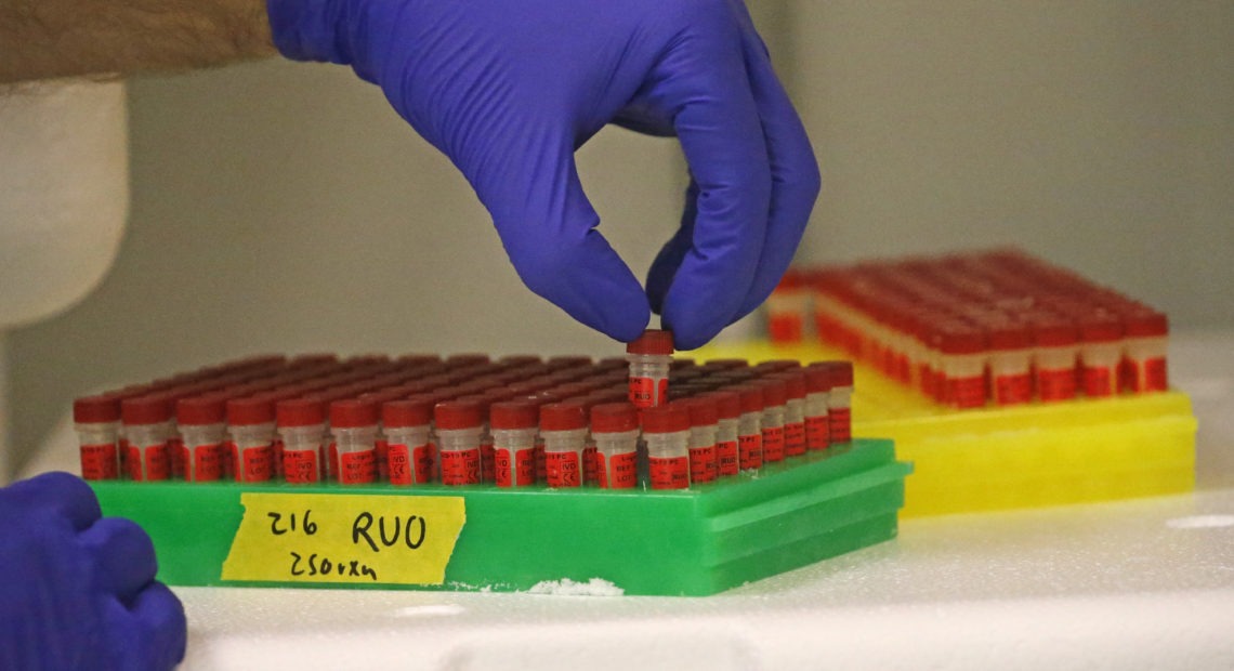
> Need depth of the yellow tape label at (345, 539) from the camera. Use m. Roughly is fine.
approximately 0.63 m
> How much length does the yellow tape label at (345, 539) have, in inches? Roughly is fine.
approximately 3 in
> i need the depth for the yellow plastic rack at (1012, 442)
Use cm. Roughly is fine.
approximately 70 cm
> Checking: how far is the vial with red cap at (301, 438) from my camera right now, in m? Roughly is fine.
approximately 0.64 m
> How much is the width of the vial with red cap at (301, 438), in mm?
approximately 12 mm
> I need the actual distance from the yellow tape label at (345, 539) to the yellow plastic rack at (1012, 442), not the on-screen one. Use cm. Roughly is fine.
approximately 22 cm
